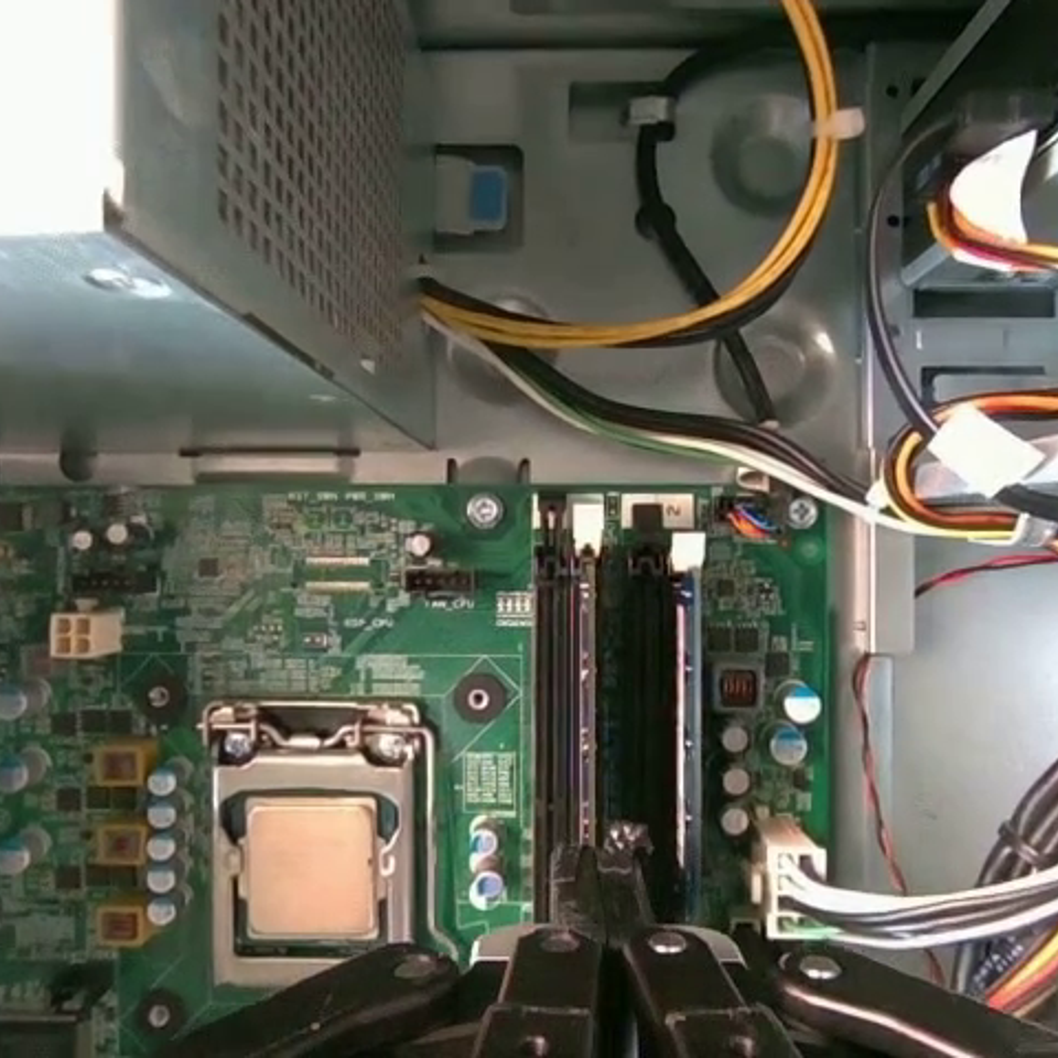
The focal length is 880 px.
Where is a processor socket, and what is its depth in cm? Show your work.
Location: (311, 849)
Endpoints: (310, 796), (310, 942)
Span in pixels = 942 − 796 = 146 px
True span ≈ 3.3 cm
Depth = focal length × true span ÷ span in pixels = 880 × 3.3 ÷ 146 = 19.9 cm
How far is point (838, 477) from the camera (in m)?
0.191
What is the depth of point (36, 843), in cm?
20.3
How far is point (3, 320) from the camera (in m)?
0.088
